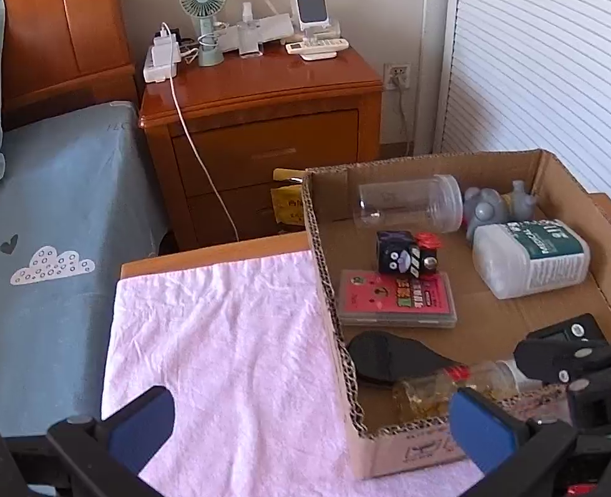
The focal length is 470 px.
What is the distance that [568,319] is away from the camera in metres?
0.323

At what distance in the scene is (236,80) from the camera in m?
0.897

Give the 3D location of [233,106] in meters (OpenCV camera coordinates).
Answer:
(-0.133, -0.265, 0.834)

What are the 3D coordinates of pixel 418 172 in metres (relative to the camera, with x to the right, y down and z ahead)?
(0.103, -0.070, 0.414)

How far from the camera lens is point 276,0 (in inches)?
42.54

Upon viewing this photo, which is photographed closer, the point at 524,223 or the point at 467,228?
the point at 524,223

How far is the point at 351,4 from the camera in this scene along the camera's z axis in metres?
1.131

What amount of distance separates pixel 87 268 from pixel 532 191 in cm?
54.4

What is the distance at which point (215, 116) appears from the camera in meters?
0.841

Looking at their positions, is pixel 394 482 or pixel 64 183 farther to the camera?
pixel 64 183

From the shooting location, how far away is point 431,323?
0.326 meters

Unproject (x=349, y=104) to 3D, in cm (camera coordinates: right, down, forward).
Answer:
(8.7, -28.7, 89.6)

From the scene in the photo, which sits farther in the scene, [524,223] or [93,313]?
[93,313]

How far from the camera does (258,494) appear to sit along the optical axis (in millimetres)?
269

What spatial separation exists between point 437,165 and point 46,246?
1.737 ft

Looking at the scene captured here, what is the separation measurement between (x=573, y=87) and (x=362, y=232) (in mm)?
642

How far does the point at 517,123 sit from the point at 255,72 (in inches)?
23.81

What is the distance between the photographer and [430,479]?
10.63 inches

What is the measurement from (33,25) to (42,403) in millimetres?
810

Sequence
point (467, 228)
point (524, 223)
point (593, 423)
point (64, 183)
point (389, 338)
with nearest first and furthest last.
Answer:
point (593, 423)
point (389, 338)
point (524, 223)
point (467, 228)
point (64, 183)

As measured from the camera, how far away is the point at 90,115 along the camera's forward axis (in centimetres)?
88.3

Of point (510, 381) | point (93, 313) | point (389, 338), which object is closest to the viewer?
point (510, 381)

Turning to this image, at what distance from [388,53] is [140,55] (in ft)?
2.241
